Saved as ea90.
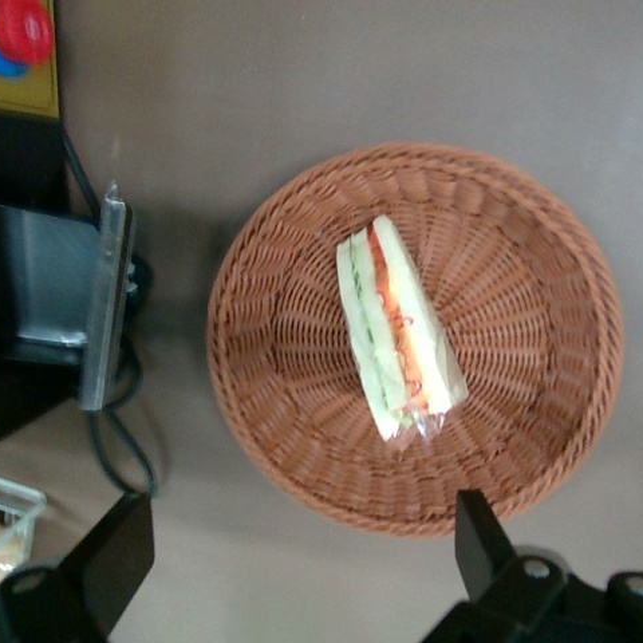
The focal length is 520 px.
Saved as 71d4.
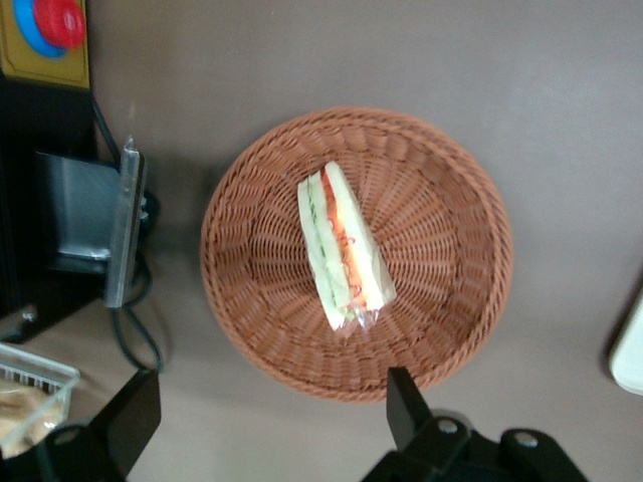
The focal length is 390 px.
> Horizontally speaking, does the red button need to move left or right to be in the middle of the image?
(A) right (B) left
(A)
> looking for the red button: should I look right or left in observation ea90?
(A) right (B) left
(B)
